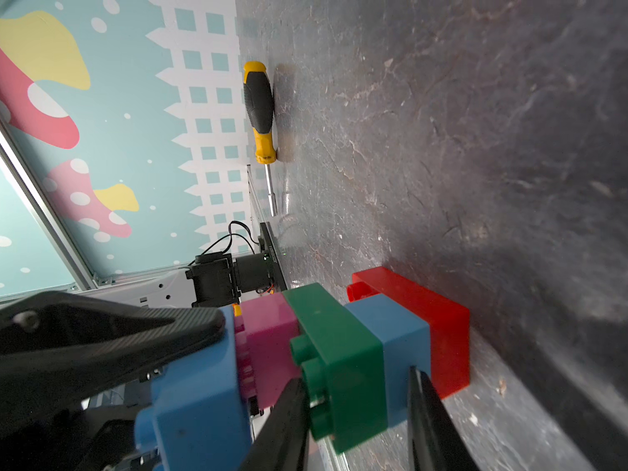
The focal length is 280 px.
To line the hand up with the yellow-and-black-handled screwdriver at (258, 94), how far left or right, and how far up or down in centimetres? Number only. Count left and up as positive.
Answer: +11.3, +8.5
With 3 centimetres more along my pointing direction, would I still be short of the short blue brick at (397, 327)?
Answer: No
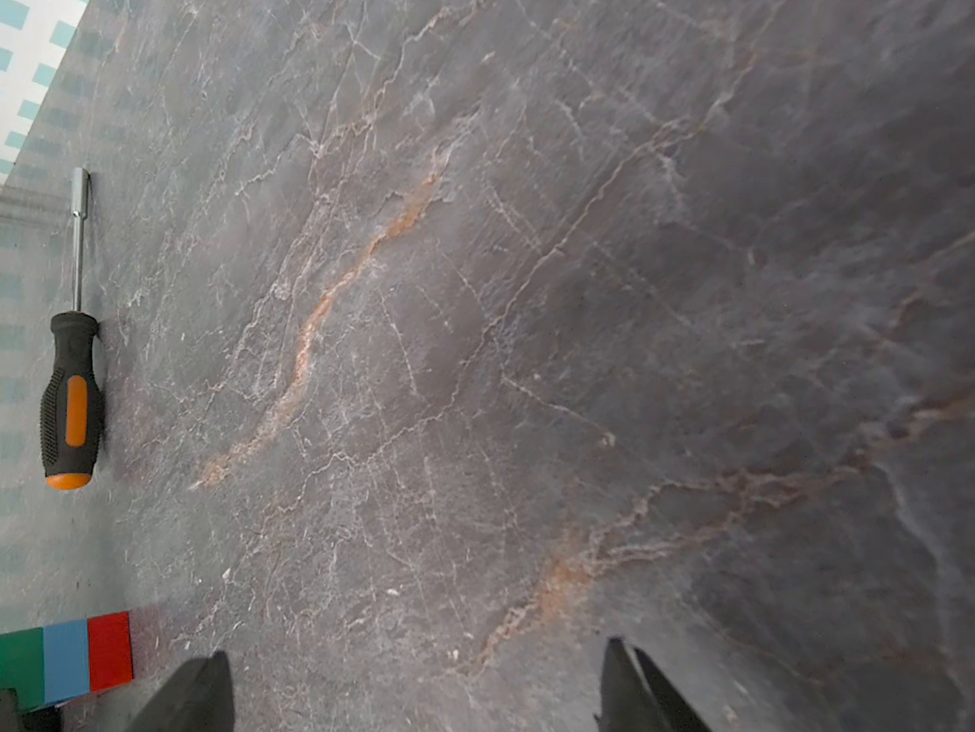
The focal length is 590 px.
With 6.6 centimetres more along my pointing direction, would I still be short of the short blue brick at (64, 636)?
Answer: Yes
